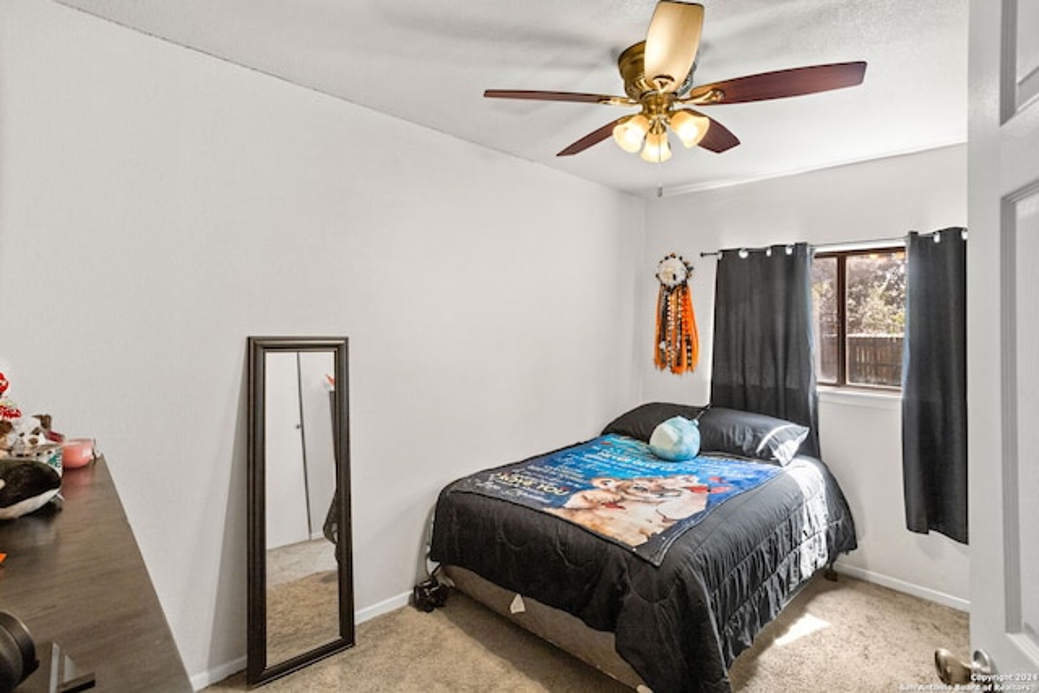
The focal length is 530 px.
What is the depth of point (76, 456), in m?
1.50
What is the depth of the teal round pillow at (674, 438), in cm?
318.8
